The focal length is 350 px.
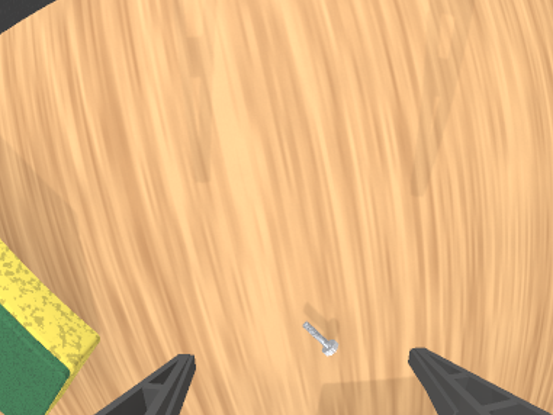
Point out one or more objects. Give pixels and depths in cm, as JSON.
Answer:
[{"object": "bolt", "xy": [318, 337], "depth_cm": 13.6}]

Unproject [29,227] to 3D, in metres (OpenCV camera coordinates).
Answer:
(-0.115, 0.006, 0.136)

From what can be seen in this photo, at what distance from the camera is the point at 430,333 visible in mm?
140

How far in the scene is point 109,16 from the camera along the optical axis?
121 millimetres

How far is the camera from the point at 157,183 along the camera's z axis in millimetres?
132

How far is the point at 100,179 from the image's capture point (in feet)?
0.434

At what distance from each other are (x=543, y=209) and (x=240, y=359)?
0.155 meters

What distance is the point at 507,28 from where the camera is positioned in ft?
0.383

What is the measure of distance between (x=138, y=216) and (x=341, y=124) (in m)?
0.087

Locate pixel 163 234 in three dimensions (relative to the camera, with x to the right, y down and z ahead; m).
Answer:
(-0.045, 0.010, 0.135)

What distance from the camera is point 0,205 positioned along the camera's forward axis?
0.135 meters

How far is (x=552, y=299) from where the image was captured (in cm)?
13.6

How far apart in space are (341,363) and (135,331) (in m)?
0.095

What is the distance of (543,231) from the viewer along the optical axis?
131 mm

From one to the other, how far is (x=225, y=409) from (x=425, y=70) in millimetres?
175
